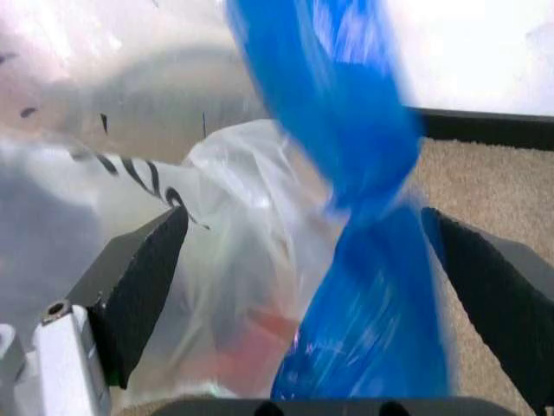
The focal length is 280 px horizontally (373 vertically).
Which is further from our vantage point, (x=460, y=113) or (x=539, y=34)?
(x=460, y=113)

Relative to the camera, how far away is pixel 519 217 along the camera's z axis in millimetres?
436

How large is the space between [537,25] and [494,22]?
5.2 cm

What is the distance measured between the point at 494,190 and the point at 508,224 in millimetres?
51

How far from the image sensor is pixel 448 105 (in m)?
0.487

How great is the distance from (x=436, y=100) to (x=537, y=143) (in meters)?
0.179

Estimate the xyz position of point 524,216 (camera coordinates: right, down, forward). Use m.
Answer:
(0.395, 0.008, 0.436)

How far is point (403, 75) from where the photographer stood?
0.476m

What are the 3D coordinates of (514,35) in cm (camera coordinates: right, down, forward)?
(34.7, -18.7, 39.9)

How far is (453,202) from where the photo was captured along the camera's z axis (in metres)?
0.467

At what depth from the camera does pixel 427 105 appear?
49.7 cm

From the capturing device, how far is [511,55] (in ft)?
1.360

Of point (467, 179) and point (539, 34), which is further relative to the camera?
point (467, 179)

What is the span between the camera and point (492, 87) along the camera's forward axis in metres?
0.451

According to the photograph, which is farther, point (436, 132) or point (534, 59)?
point (436, 132)

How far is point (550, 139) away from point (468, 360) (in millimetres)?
337

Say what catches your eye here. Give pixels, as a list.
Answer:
- garbage bag (346, 173)

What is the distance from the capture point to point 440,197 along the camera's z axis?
1.557ft
